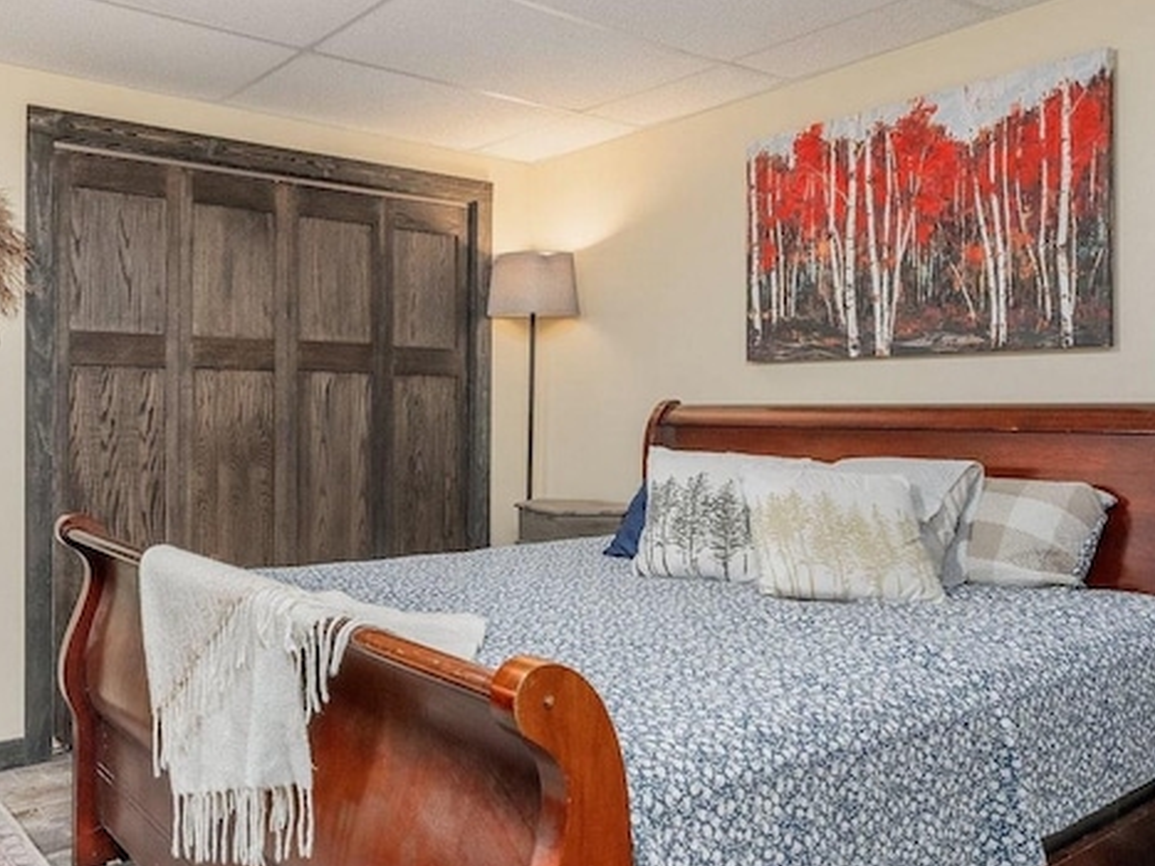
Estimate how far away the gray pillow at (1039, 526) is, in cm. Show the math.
Edges: (968, 528), (1105, 528)
Physical size ≈ 32.5 cm
Size in pixels = 1105 - 968 = 137 px
Focal length ≈ 1030 px
Depth = focal length · physical size / size in pixels = 1030 · 32.5 / 137 = 244.3 cm
